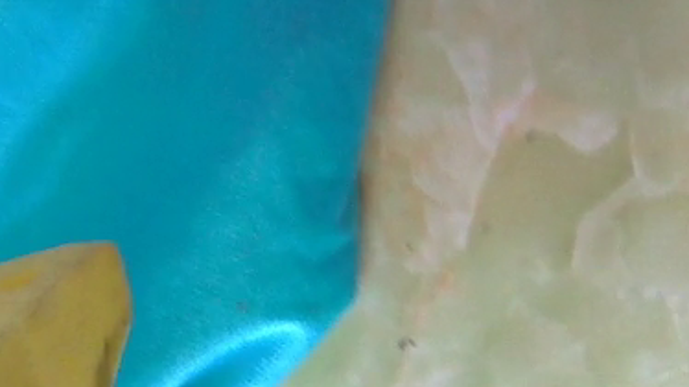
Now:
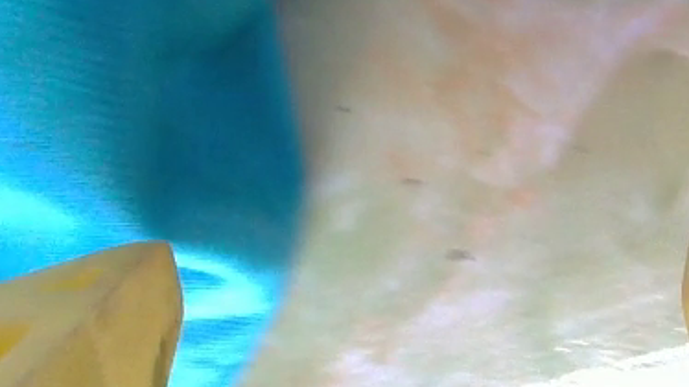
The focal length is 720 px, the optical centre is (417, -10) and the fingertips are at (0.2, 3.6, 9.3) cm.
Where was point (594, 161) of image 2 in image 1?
[497, 236]
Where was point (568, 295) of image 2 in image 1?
[502, 363]
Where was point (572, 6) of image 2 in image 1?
[453, 108]
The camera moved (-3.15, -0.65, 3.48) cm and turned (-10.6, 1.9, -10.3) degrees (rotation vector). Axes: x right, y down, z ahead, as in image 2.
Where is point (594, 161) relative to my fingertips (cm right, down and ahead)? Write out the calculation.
Same point in image 1: (497, 236)
Lens distortion: small
Without the rotation = (497, 236) rotated by (10.6, -1.9, 10.3) degrees = (438, 102)
Disparity in x = 438 − 594 = -156 px
Pixels from centre = 438 − 417 = 21 px
Depth = (focal length × move right − pixels from centre × move ahead) ÷ disparity = (720 × (-3.15) − 21 × 3.48) ÷ (-156) = (-2268 − 73.08) ÷ (-156) = -2341.08 ÷ (-156) = 15.0 cm
Right of the camera = (x − centre x) × depth ÷ focal length = (594 − 417) × 15.0 ÷ 720 = 3.7 cm
Down from the camera = (y − centre y) × depth ÷ focal length = (161 − (-10)) × 15.0 ÷ 720 = 3.6 cm
Offset = (right, down, depth) − fingertips = (3.7, 3.6, 15.0) − (0.2, 3.6, 9.3) = (3.5, 0.0, 5.7) cm
Between the fingers? no
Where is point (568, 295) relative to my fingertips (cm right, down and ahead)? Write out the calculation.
Same point in image 1: (502, 363)
Lens distortion: small
Without the rotation = (502, 363) rotated by (10.6, -1.9, 10.3) degrees = (421, 213)
Disparity in x = 421 − 568 = -147 px
Pixels from centre = 421 − 417 = 4 px
Depth = (focal length × move right − pixels from centre × move ahead) ÷ disparity = (720 × (-3.15) − 4 × 3.48) ÷ (-147) = (-2268 − 13.92) ÷ (-147) = -2281.92 ÷ (-147) = 15.5 cm
Right of the camera = (x − centre x) × depth ÷ focal length = (568 − 417) × 15.5 ÷ 720 = 3.3 cm
Down from the camera = (y − centre y) × depth ÷ focal length = (295 − (-10)) × 15.5 ÷ 720 = 6.6 cm
Offset = (right, down, depth) − fingertips = (3.3, 6.6, 15.5) − (0.2, 3.6, 9.3) = (3.1, 3.0, 6.2) cm
Between the fingers? no
